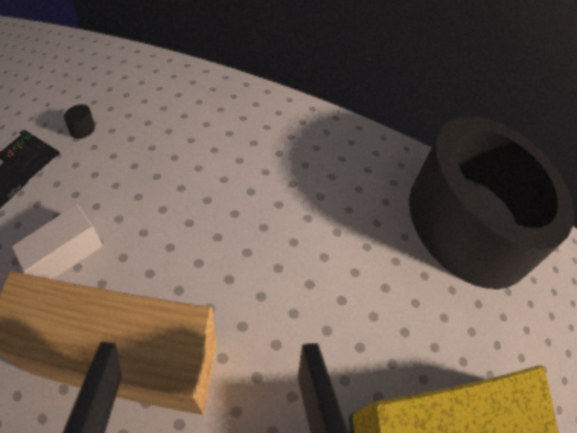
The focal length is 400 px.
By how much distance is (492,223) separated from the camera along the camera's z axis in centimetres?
19.3

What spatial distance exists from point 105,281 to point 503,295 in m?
0.239

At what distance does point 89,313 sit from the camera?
0.138 meters

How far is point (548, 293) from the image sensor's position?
0.754 feet

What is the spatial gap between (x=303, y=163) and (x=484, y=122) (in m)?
0.129

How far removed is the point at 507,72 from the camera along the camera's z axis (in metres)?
0.456

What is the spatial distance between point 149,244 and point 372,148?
0.168m

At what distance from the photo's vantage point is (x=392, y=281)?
221 mm

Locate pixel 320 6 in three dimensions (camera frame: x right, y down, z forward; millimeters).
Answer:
(53, -298, 514)

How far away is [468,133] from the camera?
0.770ft

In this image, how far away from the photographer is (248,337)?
0.629ft

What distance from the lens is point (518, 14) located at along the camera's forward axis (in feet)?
1.290

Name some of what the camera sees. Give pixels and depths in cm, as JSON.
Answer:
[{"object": "cap", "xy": [79, 121], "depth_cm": 24.7}, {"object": "card", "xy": [0, 179], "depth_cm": 23.0}, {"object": "block", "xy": [95, 316], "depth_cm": 13.8}]

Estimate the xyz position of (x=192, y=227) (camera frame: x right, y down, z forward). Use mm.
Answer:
(-56, 6, 226)
